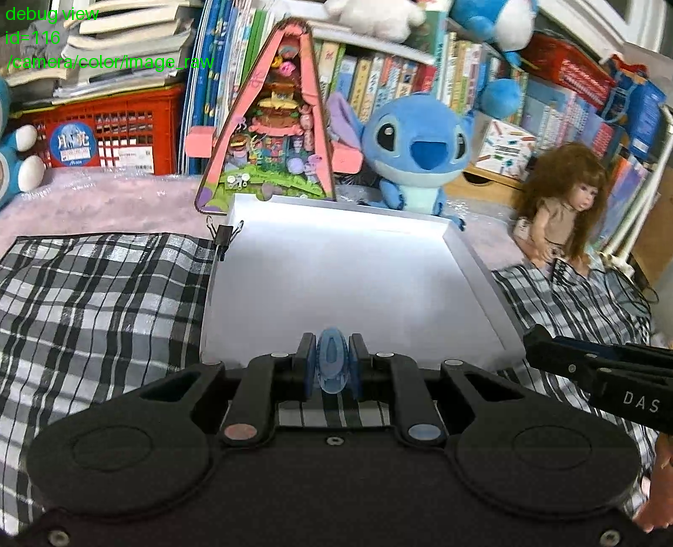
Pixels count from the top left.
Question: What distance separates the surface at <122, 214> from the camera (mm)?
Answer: 326 mm

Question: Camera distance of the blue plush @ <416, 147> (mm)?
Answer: 349 mm

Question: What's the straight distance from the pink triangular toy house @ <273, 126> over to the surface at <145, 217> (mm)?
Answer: 191 mm

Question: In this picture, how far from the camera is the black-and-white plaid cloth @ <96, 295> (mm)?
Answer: 234 mm

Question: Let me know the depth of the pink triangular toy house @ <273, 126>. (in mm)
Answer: 337 mm

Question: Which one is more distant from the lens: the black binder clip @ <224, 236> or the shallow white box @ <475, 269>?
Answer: The shallow white box

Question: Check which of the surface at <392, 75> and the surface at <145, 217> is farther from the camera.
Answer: The surface at <392, 75>

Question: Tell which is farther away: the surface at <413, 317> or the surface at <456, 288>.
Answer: The surface at <456, 288>

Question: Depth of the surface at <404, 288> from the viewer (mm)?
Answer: 343 mm

